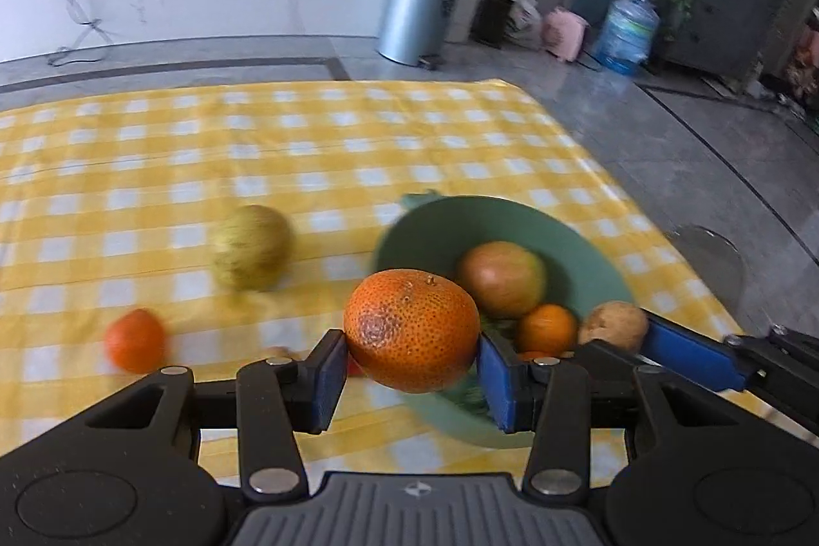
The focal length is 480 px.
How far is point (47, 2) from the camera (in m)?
1.120
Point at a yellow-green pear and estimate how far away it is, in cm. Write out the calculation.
Location: (251, 246)
Endpoints: (250, 205), (255, 291)
Apparent span = √((255 − 250)² + (291 − 205)²) = 86 px
True span ≈ 6.1 cm
Distance = focal length × true span ÷ apparent span = 480 × 6.1 ÷ 86 = 34.0 cm
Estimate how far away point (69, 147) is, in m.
0.406
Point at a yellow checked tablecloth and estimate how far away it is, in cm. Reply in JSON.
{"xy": [61, 197], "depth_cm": 36.0}
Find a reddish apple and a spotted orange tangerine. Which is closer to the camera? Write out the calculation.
Reddish apple: pixel (502, 279), depth ≈ 34.0 cm
Spotted orange tangerine: pixel (412, 329), depth ≈ 13.5 cm
Compare the depths: 13.5 < 34.0
Closer: spotted orange tangerine
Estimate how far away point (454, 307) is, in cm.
14.1
